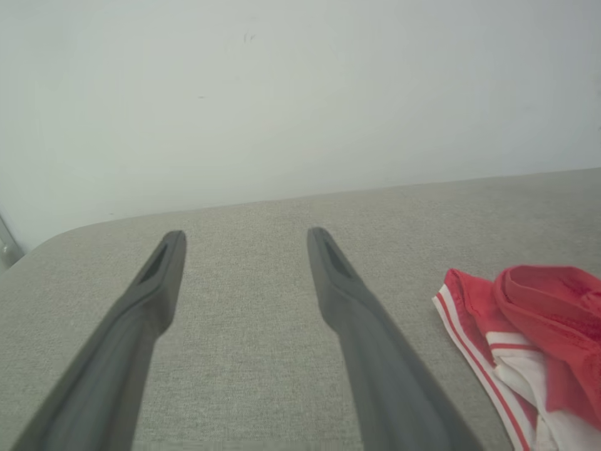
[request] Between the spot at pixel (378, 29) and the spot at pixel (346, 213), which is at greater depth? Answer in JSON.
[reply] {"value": "spot at pixel (378, 29)"}
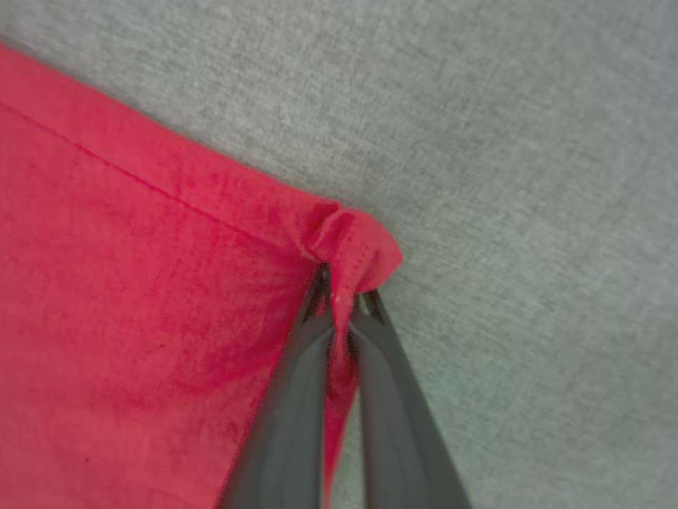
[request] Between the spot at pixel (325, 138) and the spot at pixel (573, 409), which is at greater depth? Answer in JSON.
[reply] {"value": "spot at pixel (573, 409)"}
